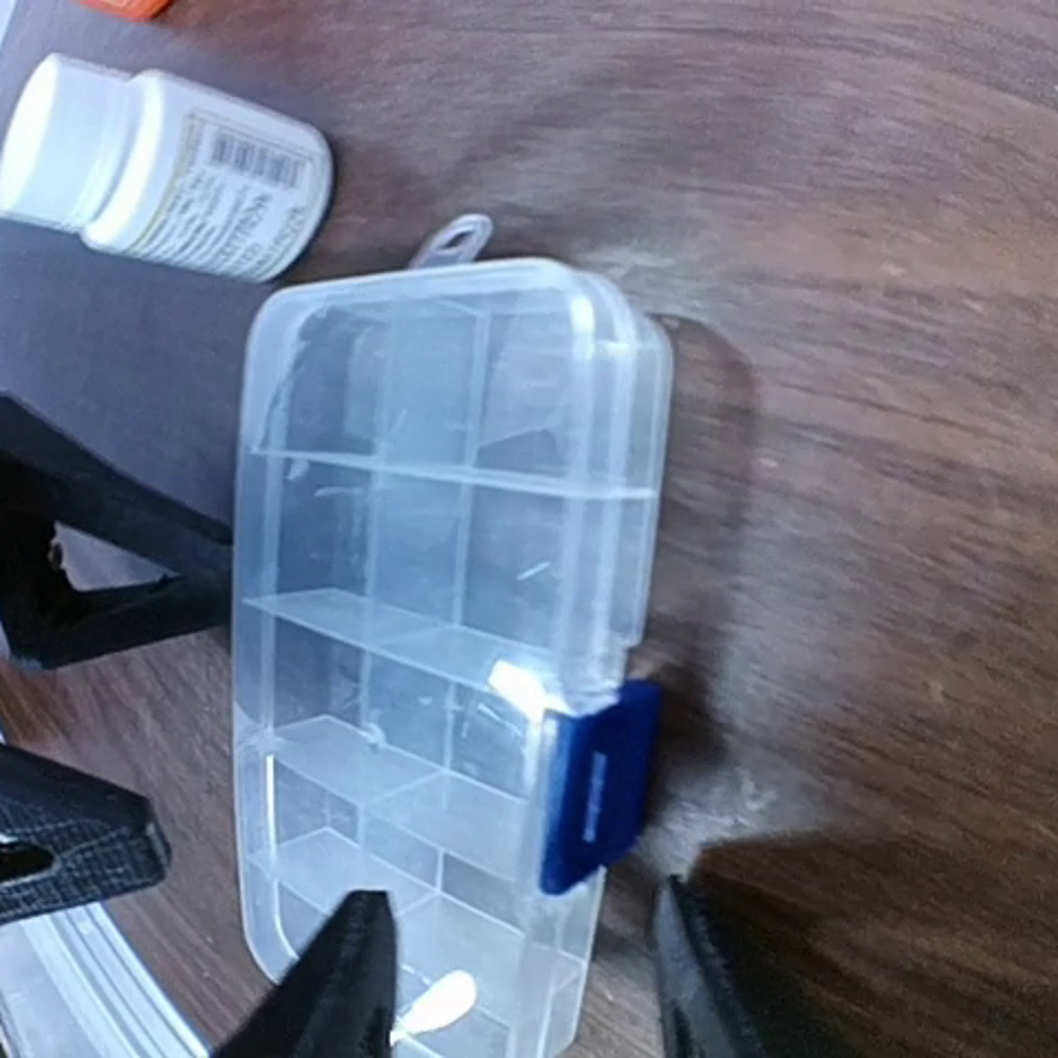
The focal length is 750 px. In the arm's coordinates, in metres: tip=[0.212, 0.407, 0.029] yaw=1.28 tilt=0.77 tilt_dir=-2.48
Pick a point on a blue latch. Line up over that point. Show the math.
Blue latch: pixel (602, 759)
Spot straight below the gripper: (534, 918)
Error right in the picture ~ 0.010 m
Error up in the picture ~ 0.025 m
Picture right, in the arm's axes = (cos(yaw), sin(yaw)) = (cos(1.28), sin(1.28)) = (0.287, 0.958)
Picture up, in the arm's axes = (-sin(yaw), cos(yaw)) = (-0.958, 0.287)
Move = error right * picture right + error up * picture up = 0.010 * (0.287, 0.958) + 0.025 * (-0.958, 0.287) = (-0.021, 0.017) m
Target = tip + move = (0.212, 0.407) + (-0.021, 0.017) = (0.191, 0.424) m
Distance to move = sqrt((-0.021)**2 + 0.017**2) = 0.027 m
Lined up already (within 0.02 m)? 0.027 >= 0.02, so no
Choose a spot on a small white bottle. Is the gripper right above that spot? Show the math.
Small white bottle: pixel (166, 170)
Spot straight below the gripper: (534, 918)
Error right in the picture ~ -0.053 m
Error up in the picture ~ 0.114 m
Picture right, in the arm's axes = (cos(yaw), sin(yaw)) = (cos(1.28), sin(1.28)) = (0.287, 0.958)
Picture up, in the arm's axes = (-sin(yaw), cos(yaw)) = (-0.958, 0.287)
Move = error right * picture right + error up * picture up = -0.053 * (0.287, 0.958) + 0.114 * (-0.958, 0.287) = (-0.124, -0.018) m
Target = tip + move = (0.212, 0.407) + (-0.124, -0.018) = (0.088, 0.389) m
Distance to move = sqrt((-0.124)**2 + (-0.018)**2) = 0.125 m
Lined up (within 0.02 m)? 0.125 >= 0.02, so no
